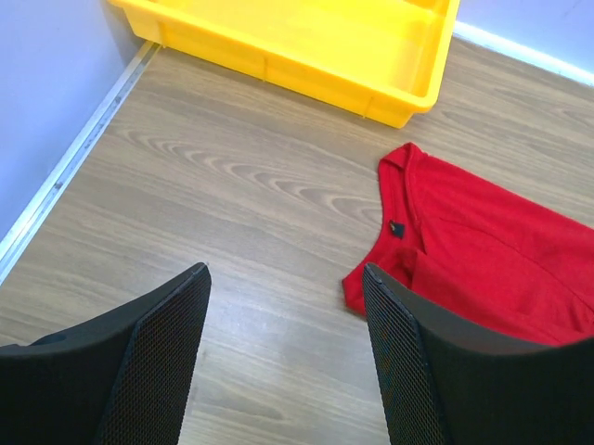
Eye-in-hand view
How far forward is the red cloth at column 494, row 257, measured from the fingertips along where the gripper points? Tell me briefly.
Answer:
The red cloth at column 494, row 257 is 5.4 inches ahead.
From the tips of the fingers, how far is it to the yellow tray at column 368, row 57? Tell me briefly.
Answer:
The gap is 16.2 inches.
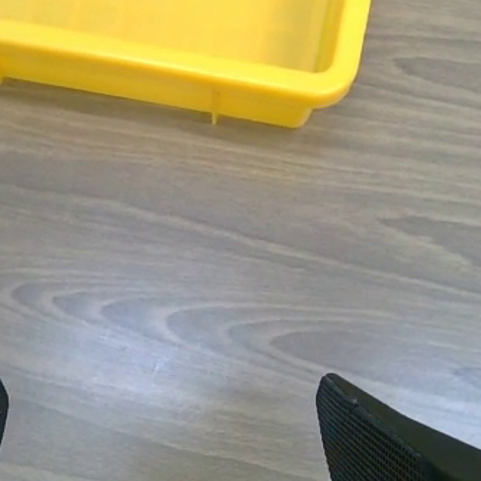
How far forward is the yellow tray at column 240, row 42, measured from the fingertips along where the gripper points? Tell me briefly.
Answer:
The yellow tray at column 240, row 42 is 9.7 inches ahead.
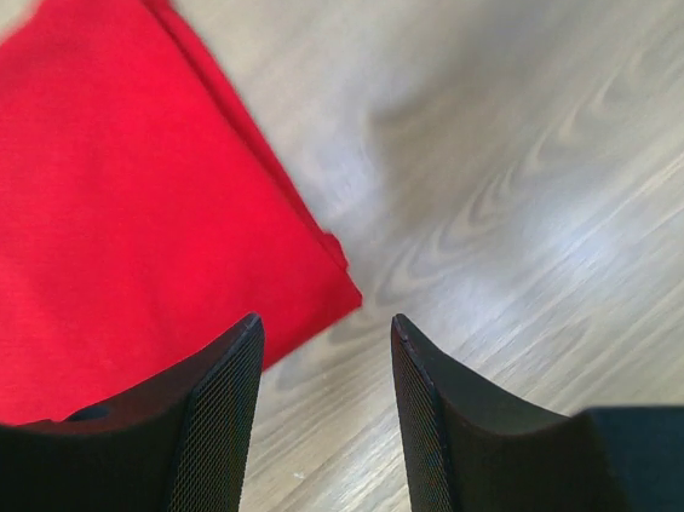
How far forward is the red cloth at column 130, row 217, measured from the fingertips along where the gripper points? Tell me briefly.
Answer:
The red cloth at column 130, row 217 is 3.2 inches ahead.
